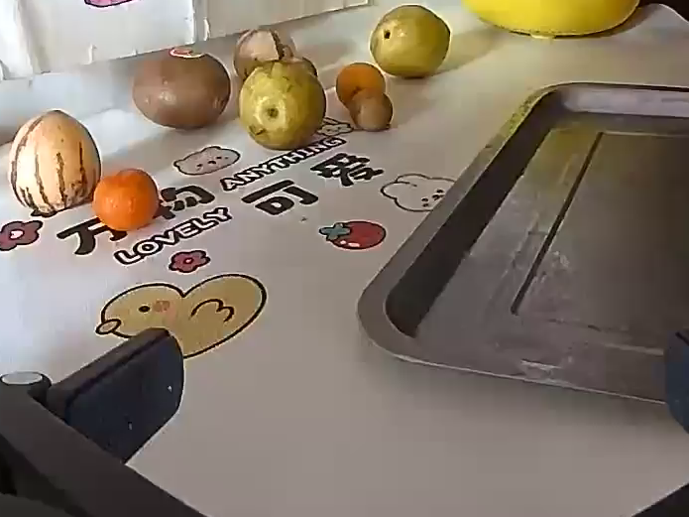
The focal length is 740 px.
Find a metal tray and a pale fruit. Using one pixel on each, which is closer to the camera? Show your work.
Metal tray: at (620, 218), depth ≈ 35.2 cm
Pale fruit: at (410, 40), depth ≈ 52.2 cm
Depths: 35.2 < 52.2
Closer: metal tray
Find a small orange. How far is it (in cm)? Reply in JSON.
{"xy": [129, 195], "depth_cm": 34.2}
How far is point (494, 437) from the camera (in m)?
0.227
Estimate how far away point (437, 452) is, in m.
0.221
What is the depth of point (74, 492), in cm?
6.1
